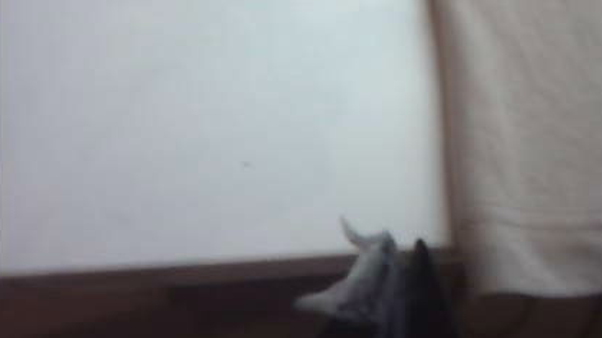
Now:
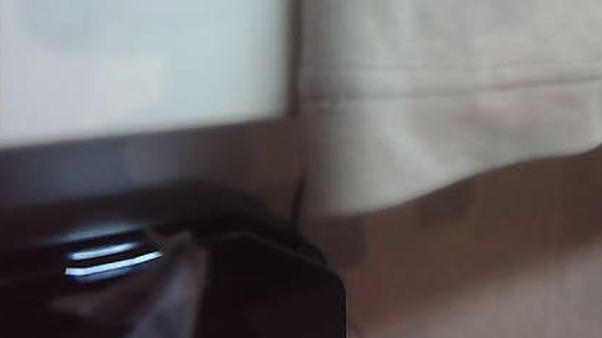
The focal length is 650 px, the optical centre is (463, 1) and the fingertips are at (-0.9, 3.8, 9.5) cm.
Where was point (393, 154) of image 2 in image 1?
[518, 261]
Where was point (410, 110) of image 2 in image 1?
[528, 236]
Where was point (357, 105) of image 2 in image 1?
[487, 226]
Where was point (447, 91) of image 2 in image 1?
[555, 227]
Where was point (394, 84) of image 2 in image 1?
[513, 217]
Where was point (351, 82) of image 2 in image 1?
[482, 212]
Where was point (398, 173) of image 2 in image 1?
[525, 275]
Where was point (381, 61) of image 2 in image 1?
[501, 201]
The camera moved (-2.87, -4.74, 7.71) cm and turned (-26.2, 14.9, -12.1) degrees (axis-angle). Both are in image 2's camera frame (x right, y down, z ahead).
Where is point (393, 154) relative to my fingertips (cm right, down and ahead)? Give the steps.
Same point in image 1: (518, 261)
Lens distortion: small
Without the rotation = (518, 261) rotated by (26.2, -14.9, 12.1) degrees = (326, -59)
Shift in y = -59 - 154 = -213 px
Pixels from centre = -59 - 1 = -60 px
Depth = (focal length * move down - pixels from centre * move ahead) / shift = (650 * (-4.74) - (-60) * 7.71) / (-213) = (-3081 - (-462.6)) / (-213) = -2618.4 / (-213) = 12.3 cm
Right of the camera = (x - centre x) * depth / focal length = (393 - 463) * 12.3 / 650 = -1.3 cm
Down from the camera = (y - centre y) * depth / focal length = (154 - 1) * 12.3 / 650 = 2.9 cm
From the fingertips = (right, down, depth) - fingertips = (-1.3, 2.9, 12.3) - (-0.9, 3.8, 9.5) = (-0.4, -0.9, 2.8) cm
Would the fingertips close on that exact spot? no
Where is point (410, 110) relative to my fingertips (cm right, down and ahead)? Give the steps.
Same point in image 1: (528, 236)
Lens distortion: small
Without the rotation = (528, 236) rotated by (26.2, -14.9, 12.1) degrees = (339, -79)
Shift in y = -79 - 110 = -189 px
Pixels from centre = -79 - 1 = -80 px
Depth = (focal length * move down - pixels from centre * move ahead) / shift = (650 * (-4.74) - (-80) * 7.71) / (-189) = (-3081 - (-616.8)) / (-189) = -2464.2 / (-189) = 13.0 cm
Right of the camera = (x - centre x) * depth / focal length = (410 - 463) * 13.0 / 650 = -1.1 cm
Down from the camera = (y - centre y) * depth / focal length = (110 - 1) * 13.0 / 650 = 2.2 cm
From the fingertips = (right, down, depth) - fingertips = (-1.1, 2.2, 13.0) - (-0.9, 3.8, 9.5) = (-0.2, -1.6, 3.5) cm
Would the fingertips close on that exact spot? no
